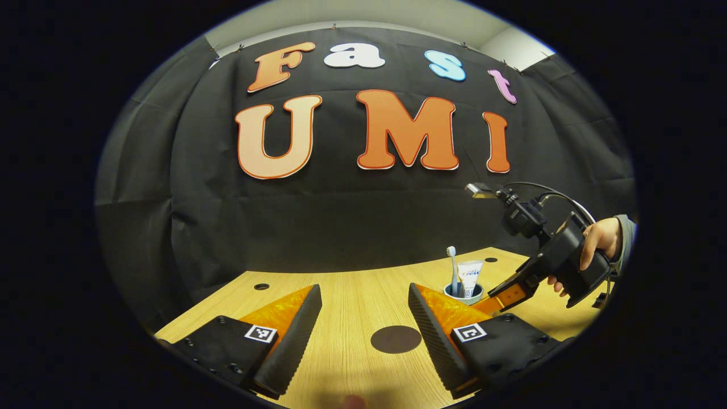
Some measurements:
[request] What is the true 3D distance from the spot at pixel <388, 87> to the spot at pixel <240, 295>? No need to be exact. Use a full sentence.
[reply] Taking depth into account, the spot at pixel <388, 87> and the spot at pixel <240, 295> are 98cm apart.
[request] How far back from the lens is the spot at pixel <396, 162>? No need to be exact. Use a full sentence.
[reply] Measured from the camera, the spot at pixel <396, 162> is 58cm away.
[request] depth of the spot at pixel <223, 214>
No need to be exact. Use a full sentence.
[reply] Along the camera's viewing axis, the spot at pixel <223, 214> is 54cm out.
